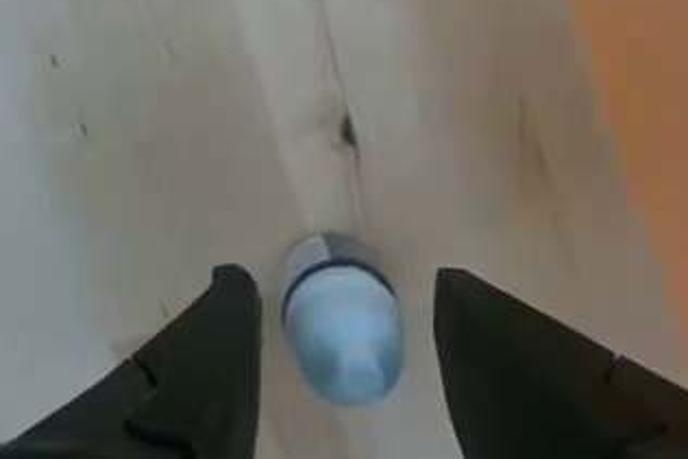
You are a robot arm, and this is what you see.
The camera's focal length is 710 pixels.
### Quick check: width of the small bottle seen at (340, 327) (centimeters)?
around 1.9cm

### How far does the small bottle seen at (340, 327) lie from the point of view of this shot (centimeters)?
around 10.6cm

